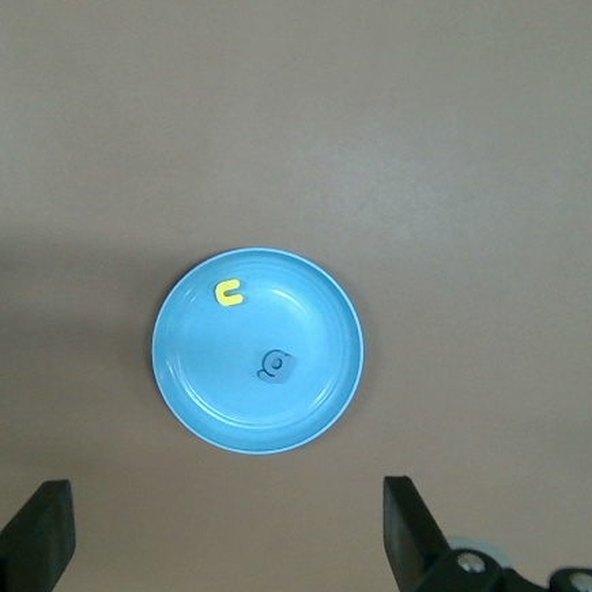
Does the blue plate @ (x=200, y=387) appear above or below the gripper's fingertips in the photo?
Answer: Above.
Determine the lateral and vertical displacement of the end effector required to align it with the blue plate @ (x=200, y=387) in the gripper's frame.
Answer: 4.8 centimetres left, then 7.1 centimetres down.
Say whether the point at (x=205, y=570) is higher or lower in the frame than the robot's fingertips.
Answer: Lower.
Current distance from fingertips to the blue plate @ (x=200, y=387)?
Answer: Approximately 35.4 centimetres.
